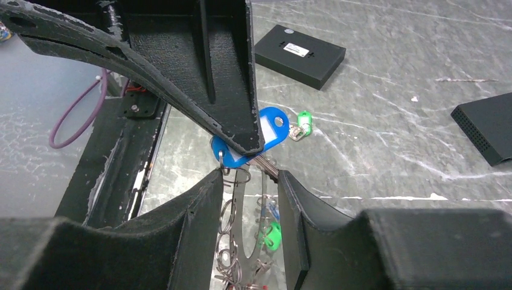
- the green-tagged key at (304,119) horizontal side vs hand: right
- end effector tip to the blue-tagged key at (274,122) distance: 3 cm
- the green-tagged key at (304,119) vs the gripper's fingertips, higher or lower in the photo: higher
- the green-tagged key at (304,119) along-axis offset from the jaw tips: 24 cm
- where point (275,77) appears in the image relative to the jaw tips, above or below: above
